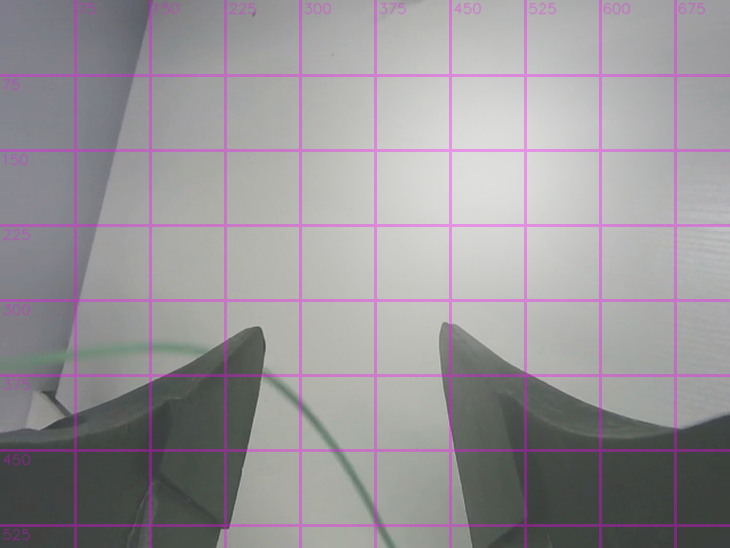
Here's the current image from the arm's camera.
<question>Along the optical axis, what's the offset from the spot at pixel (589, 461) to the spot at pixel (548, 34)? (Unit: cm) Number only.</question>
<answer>22.3</answer>
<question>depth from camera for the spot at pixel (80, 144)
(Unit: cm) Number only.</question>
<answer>69.7</answer>
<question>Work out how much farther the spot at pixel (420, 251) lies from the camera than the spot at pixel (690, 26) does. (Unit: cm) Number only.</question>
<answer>8.0</answer>
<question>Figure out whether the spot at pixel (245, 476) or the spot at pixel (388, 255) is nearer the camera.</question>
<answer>spot at pixel (388, 255)</answer>
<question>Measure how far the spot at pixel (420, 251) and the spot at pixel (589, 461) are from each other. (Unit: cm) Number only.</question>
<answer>25.9</answer>
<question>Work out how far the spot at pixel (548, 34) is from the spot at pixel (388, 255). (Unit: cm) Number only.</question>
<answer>17.1</answer>
